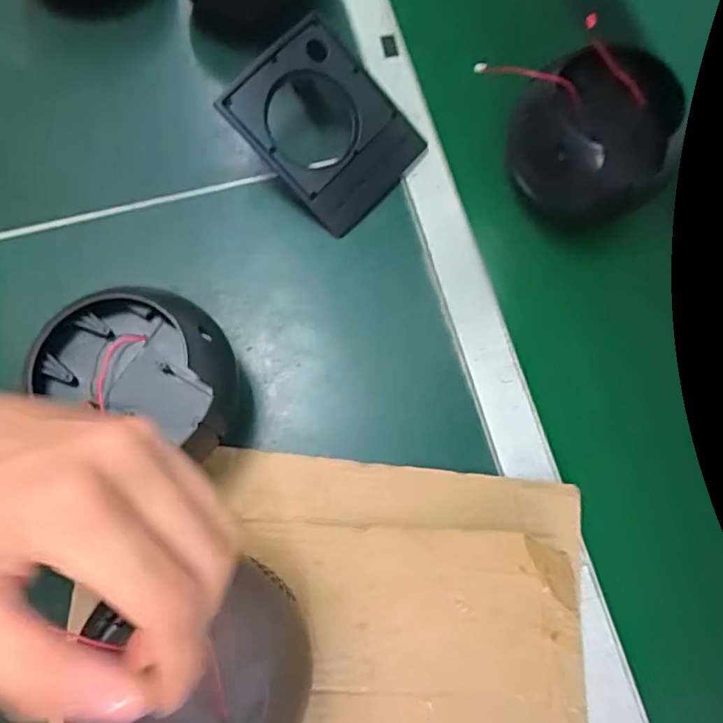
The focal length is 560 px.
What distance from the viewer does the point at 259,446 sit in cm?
41.8

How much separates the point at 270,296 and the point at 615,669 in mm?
366

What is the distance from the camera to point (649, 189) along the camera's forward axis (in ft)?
1.399

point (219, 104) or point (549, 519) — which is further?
point (219, 104)

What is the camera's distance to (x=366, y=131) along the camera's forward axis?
0.471m

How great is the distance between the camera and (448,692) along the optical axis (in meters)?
0.369

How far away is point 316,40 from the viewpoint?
44.7 centimetres

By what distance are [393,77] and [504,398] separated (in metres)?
0.319

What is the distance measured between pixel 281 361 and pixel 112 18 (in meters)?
0.388

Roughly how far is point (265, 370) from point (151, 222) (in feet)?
0.554

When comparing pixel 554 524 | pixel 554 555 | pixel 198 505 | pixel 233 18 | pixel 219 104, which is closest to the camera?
pixel 198 505

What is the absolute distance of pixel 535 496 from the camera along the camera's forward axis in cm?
39.7

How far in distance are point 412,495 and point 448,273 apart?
18.2 centimetres

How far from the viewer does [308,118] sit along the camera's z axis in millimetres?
497

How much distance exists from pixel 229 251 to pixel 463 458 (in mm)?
258

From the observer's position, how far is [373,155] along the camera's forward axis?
469 mm

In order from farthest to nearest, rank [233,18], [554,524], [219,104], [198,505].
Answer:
[233,18], [219,104], [554,524], [198,505]

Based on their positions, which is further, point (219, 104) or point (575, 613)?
point (219, 104)

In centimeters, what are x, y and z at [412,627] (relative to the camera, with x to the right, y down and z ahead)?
(3.4, 18.1, 38.2)

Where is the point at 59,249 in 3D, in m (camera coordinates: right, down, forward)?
(-0.258, -0.096, 0.479)

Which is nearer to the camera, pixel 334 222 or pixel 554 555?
pixel 554 555

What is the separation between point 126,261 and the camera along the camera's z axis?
1.590 ft

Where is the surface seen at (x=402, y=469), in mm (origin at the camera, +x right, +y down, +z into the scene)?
(30, 79, 413)
